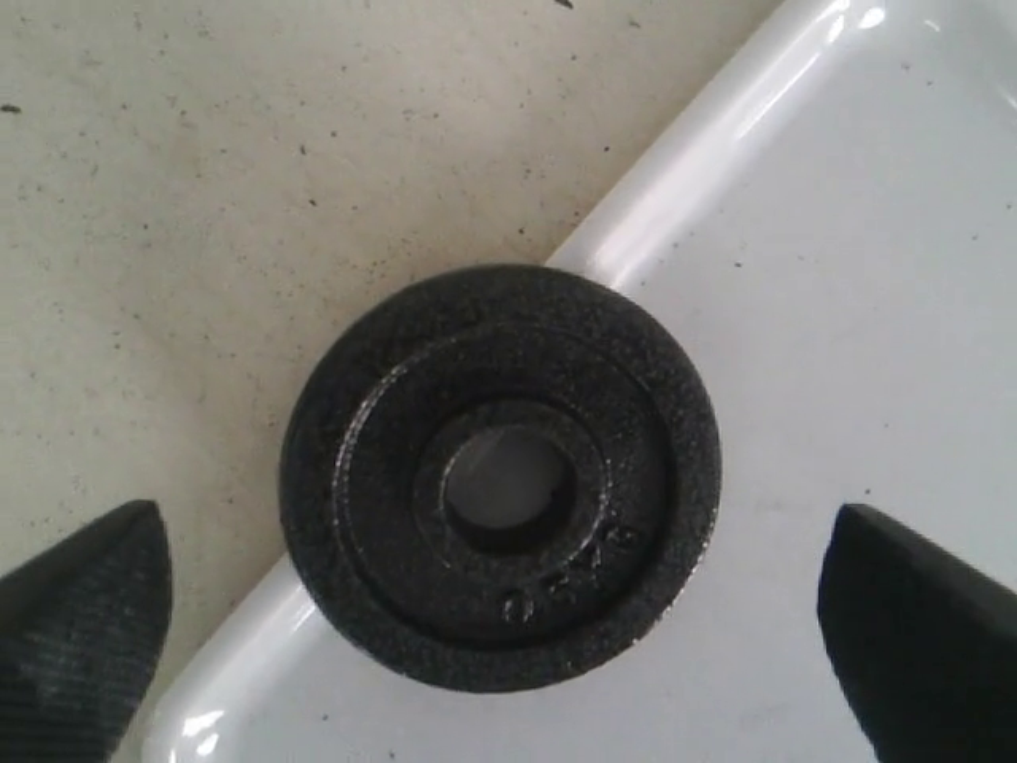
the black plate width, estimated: 9 centimetres
